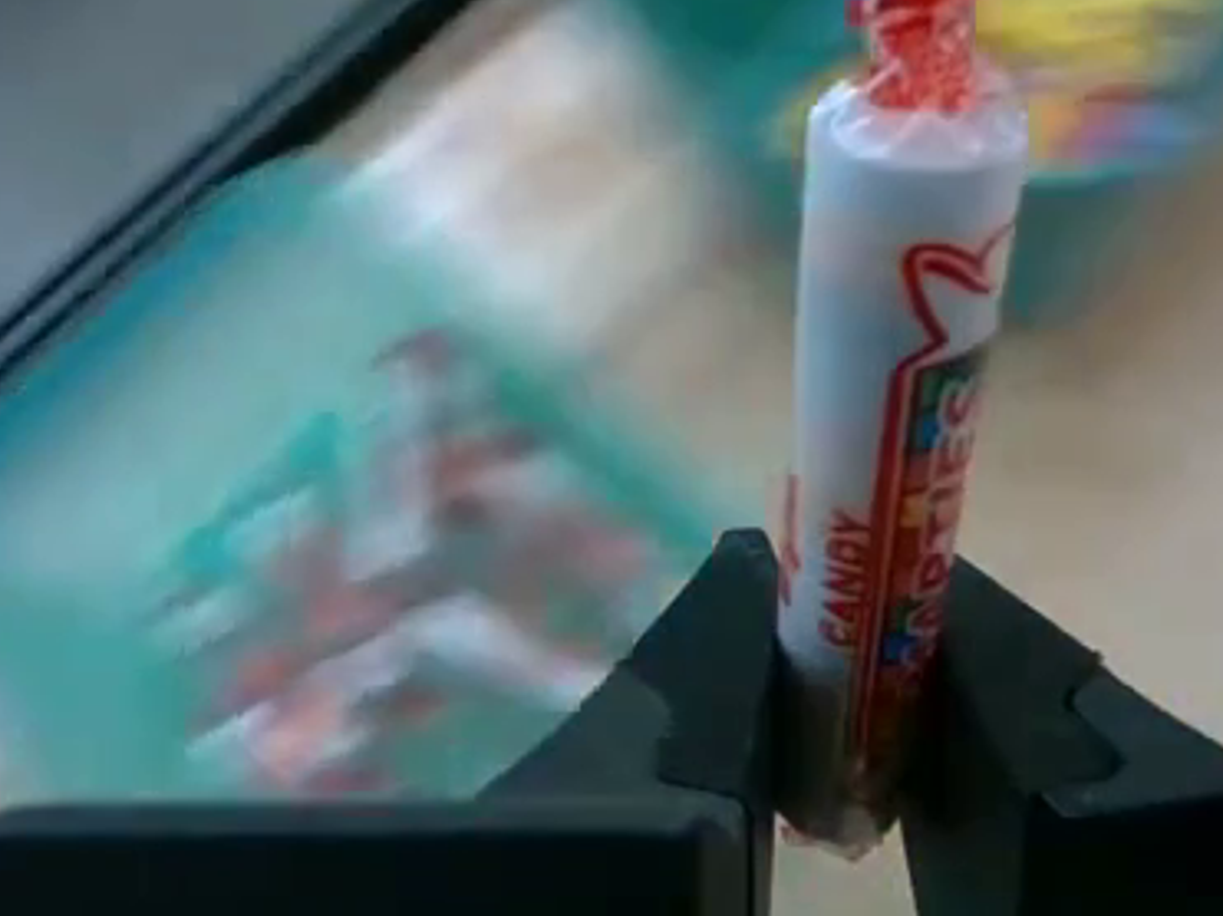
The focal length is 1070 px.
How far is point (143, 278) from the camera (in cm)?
32.8
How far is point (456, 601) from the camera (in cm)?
25.9
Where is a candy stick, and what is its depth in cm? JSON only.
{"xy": [914, 130], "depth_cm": 5.9}
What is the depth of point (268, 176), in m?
0.34
